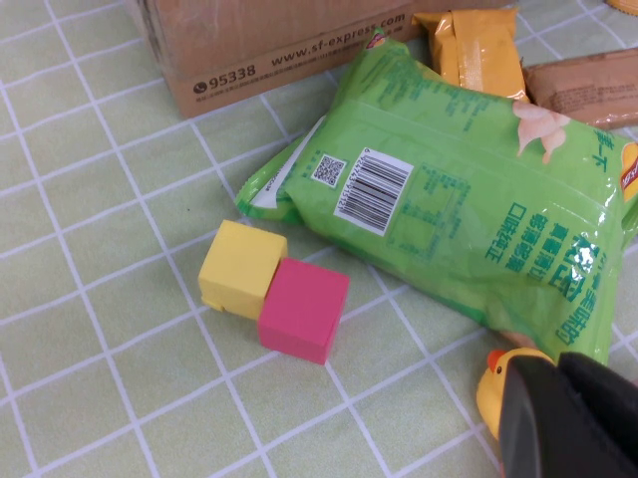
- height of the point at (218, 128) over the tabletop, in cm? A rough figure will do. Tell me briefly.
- Its height is 0 cm.
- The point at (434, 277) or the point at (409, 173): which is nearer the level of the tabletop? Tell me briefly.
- The point at (434, 277) is lower.
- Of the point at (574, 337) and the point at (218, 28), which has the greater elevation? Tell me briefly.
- The point at (218, 28) is higher.
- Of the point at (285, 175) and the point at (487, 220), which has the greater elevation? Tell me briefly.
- It's the point at (487, 220).
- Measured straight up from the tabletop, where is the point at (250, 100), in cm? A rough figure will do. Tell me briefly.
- It's 0 cm up.
